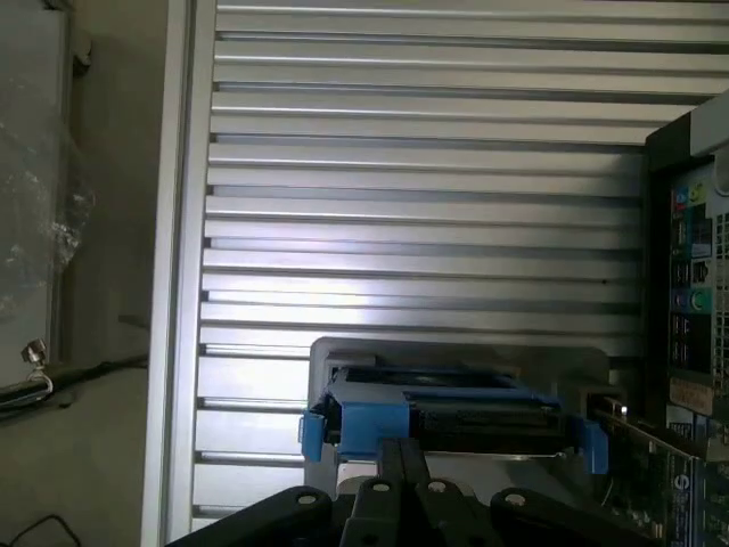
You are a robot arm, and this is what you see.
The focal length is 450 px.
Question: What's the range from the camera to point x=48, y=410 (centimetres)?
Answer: 118.3 centimetres

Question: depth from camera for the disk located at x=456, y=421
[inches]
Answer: 6.9 inches

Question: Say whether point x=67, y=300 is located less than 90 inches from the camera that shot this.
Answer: yes

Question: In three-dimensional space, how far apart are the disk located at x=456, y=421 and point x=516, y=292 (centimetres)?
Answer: 17.7 centimetres

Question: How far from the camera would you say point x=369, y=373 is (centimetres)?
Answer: 26.8 centimetres

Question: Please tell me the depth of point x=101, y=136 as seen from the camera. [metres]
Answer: 1.197 metres

